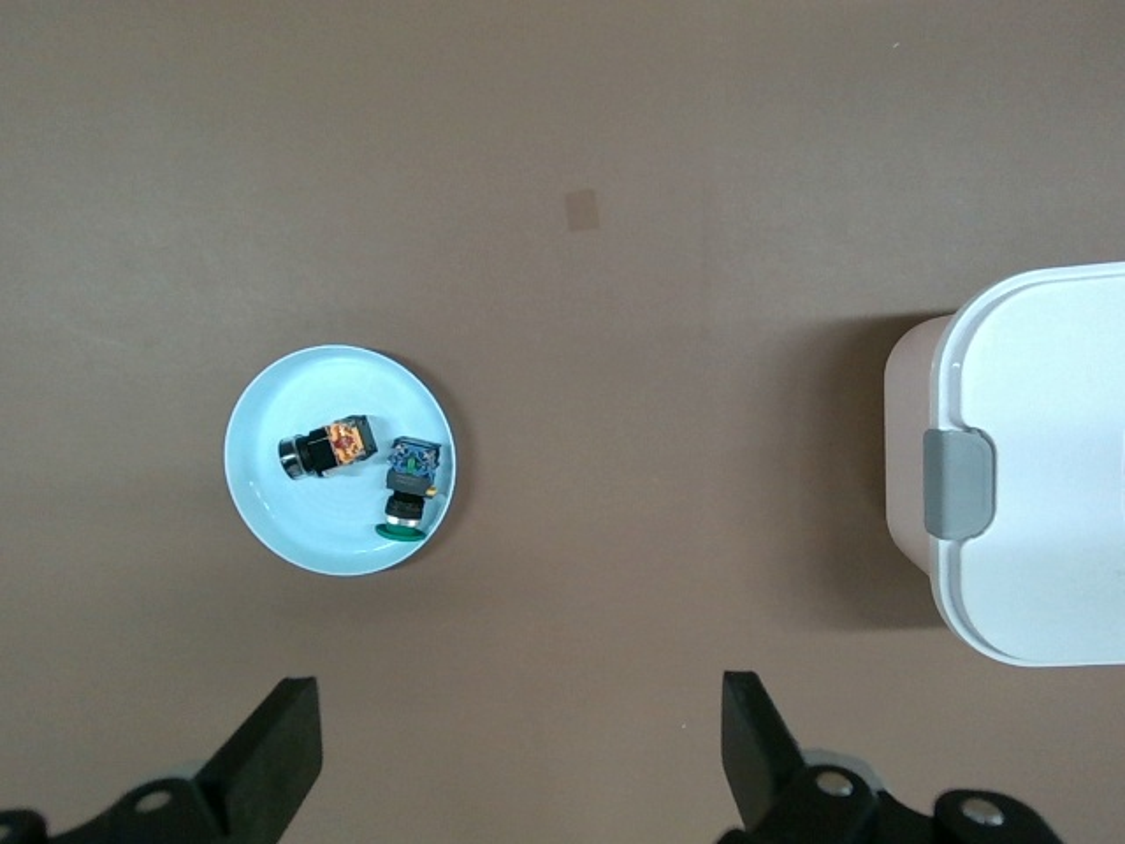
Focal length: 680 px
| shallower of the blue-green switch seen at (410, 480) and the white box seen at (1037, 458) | the white box |
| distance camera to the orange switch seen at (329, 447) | 52.4 cm |
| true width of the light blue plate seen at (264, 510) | 18.5 cm |
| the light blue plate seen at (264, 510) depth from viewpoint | 55.7 cm |
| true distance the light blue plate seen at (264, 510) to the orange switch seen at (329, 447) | 9.1 cm |
